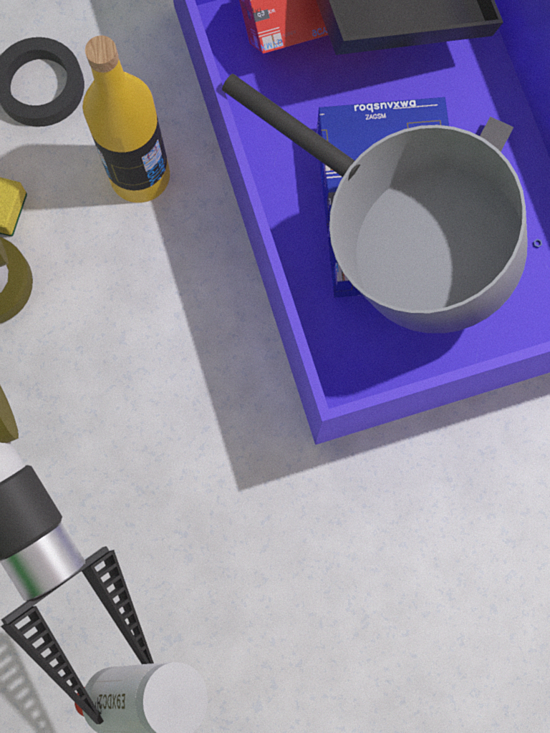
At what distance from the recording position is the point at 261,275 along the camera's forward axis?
1.252 m

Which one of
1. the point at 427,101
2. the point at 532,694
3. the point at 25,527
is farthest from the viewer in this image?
the point at 427,101

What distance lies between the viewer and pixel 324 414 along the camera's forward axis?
1.045 metres

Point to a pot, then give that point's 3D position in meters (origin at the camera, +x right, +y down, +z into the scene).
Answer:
(419, 219), at (0.164, -0.167, 1.167)

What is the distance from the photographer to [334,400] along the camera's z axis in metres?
1.218

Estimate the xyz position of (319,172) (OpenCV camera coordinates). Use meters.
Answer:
(0.056, -0.242, 1.281)

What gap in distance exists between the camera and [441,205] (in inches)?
45.78

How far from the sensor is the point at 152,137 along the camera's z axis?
1.137m

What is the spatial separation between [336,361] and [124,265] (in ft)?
0.932

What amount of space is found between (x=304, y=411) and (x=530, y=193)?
0.393 meters

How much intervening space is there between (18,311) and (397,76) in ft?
1.833

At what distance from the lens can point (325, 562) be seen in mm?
1180

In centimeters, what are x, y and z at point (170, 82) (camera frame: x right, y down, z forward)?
(-13.3, -36.1, 130.9)

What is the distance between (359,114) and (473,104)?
17.1 cm

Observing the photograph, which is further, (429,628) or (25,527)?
(429,628)

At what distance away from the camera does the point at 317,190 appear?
4.184 ft

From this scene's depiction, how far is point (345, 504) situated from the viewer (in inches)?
47.04

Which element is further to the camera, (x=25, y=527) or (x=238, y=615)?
(x=238, y=615)
